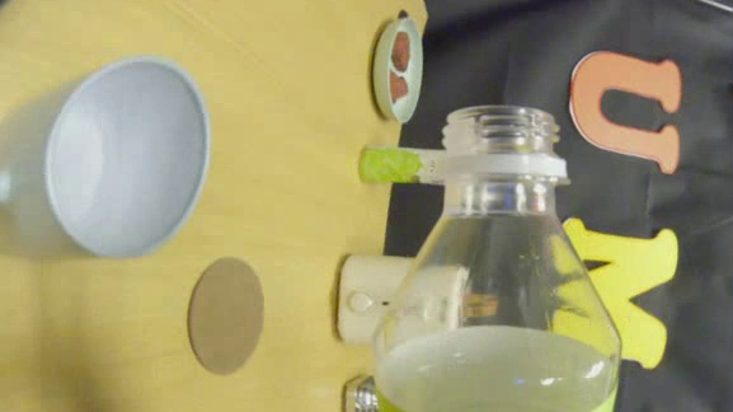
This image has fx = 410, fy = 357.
Question: What depth does the camera see the bottle seen at 497,375 at (cm)?
Answer: 7.8

Question: Please give distance of pixel 347,202 from the coaster seen at 226,315. In cm, please.
Answer: 31.5

Question: Can you tell me whether pixel 347,202 or pixel 591,183 is closer to the camera?
Answer: pixel 347,202

Question: Is the coaster seen at 226,315 nearer to the point the photo was taken from than pixel 342,254? Yes or no?
Answer: Yes

